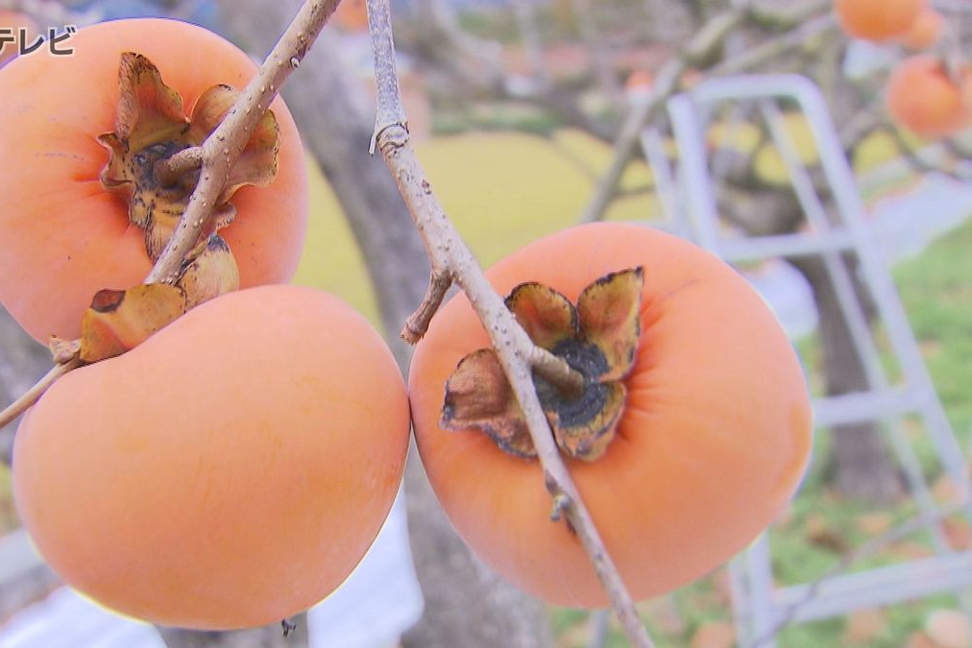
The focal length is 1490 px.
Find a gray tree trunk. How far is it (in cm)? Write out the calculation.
Position in the image: (836, 349)
Edge pixels: (763, 188), (885, 502)
Size in pixels = √((885 − 763)² + (502 − 188)²) = 337 px
True size ≈ 75.4 cm
Depth = focal length × true size / size in pixels = 1490 × 75.4 / 337 = 333.4 cm
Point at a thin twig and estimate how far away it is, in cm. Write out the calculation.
Position in the image: (653, 105)
Edge pixels: (581, 218), (731, 9)
Size in pixels = √((731 − 581)² + (218 − 9)²) = 257 px
True size ≈ 32.8 cm
Depth = focal length × true size / size in pixels = 1490 × 32.8 / 257 = 190.2 cm
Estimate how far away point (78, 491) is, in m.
0.771
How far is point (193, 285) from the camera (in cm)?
82.2
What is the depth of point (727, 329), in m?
0.821
